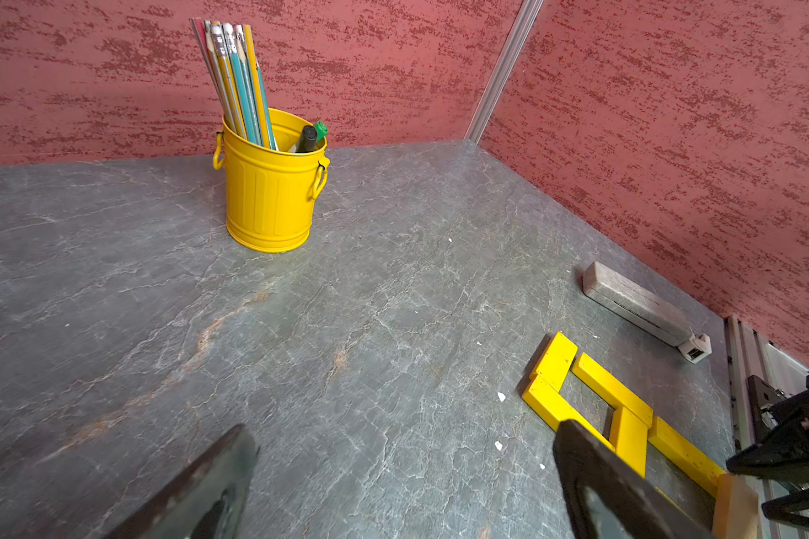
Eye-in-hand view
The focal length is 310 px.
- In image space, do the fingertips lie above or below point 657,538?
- Above
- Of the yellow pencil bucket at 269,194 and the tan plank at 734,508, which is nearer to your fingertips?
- The yellow pencil bucket
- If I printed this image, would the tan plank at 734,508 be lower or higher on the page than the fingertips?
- Lower
